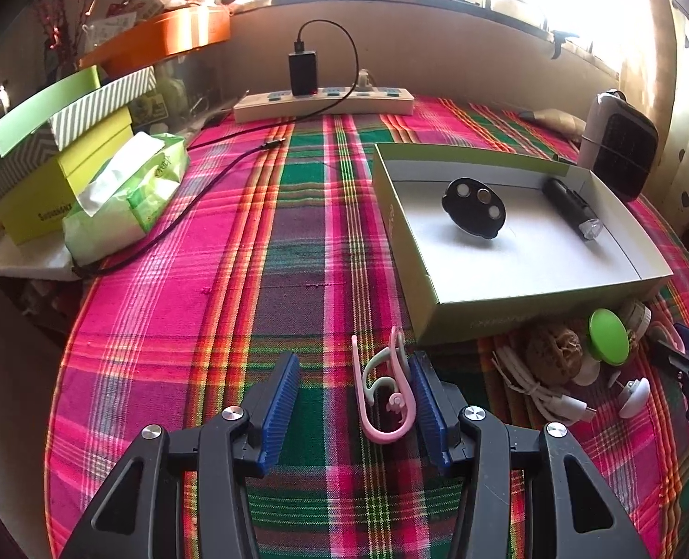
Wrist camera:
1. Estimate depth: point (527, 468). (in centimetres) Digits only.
5.8
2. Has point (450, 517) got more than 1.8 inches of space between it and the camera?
yes
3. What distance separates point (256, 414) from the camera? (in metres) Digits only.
0.077
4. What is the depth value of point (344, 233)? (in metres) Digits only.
0.184
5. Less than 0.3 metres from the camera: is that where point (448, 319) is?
yes
